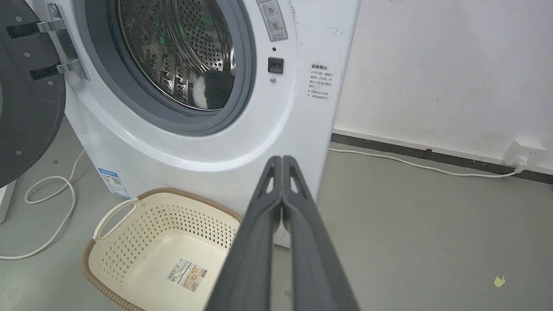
What distance is the point at (126, 249) from the camera at, in inches? A rough figure will do. Number only. Answer: 21
depth from camera for the point at (133, 55)
(Unit: inches) A rough figure will do. Number only. Answer: 19
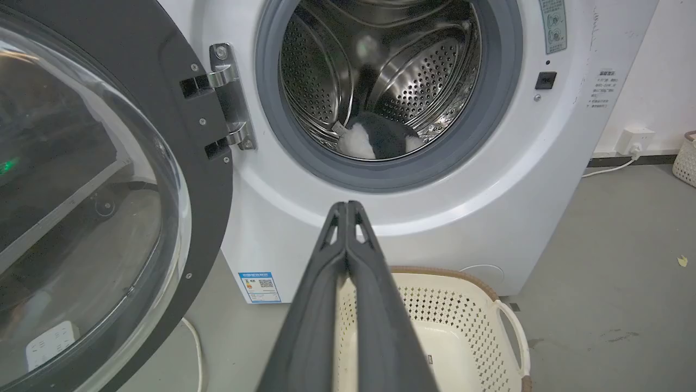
What distance is the point at (609, 331) from the camera at, in inches? A rough figure will do. Number only. Answer: 20
depth from camera for the point at (433, 232)
(Unit: inches) A rough figure will do. Number only. Answer: 18
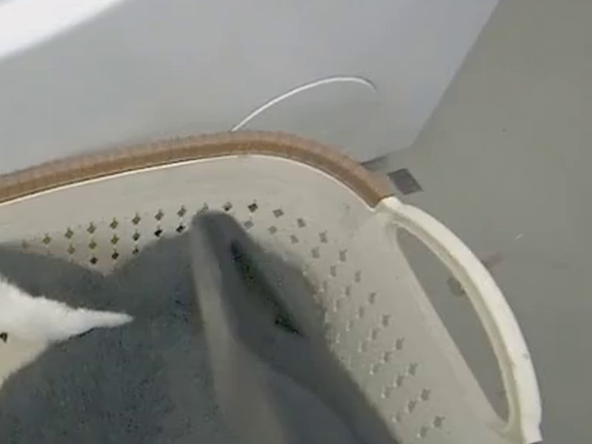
What distance is the point at (49, 180) from the camera at, in inches? A rough figure will do. Number only. Answer: 14
depth from camera for the point at (139, 14)
(Unit: inches) A rough figure will do. Number only. Answer: 12
